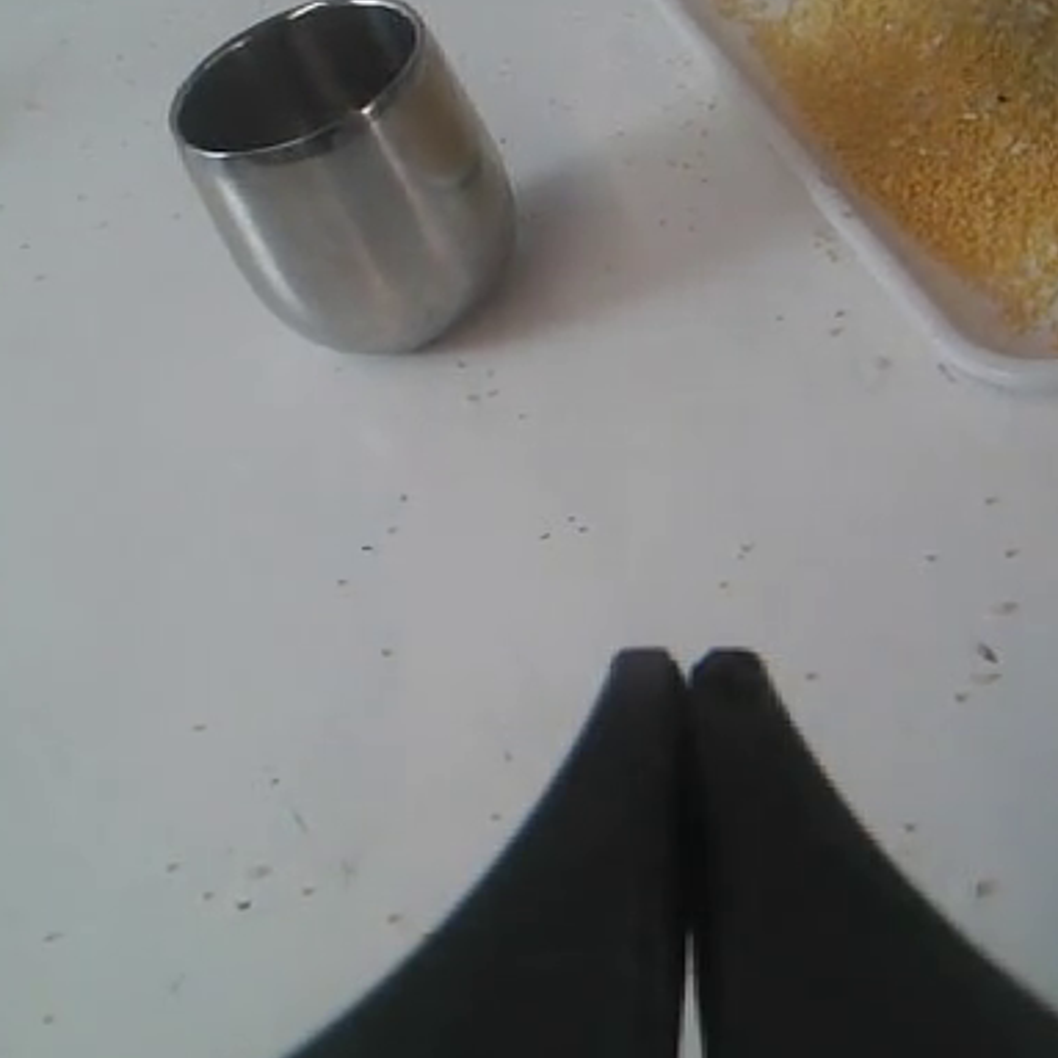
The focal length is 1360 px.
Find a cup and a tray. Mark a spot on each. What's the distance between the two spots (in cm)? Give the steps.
Cup: at (335, 150), depth ≈ 31.8 cm
Tray: at (976, 343), depth ≈ 31.5 cm
Difference across the image ≈ 15.6 cm
Depth difference = 31.8 - 31.5 = 0.3 cm
Straight-line distance = √(difference across the image² + depth difference²) = √(15.6² + 0.3²) = 15.6 cm
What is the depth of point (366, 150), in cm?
32.1
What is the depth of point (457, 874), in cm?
25.9
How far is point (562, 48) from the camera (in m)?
0.461
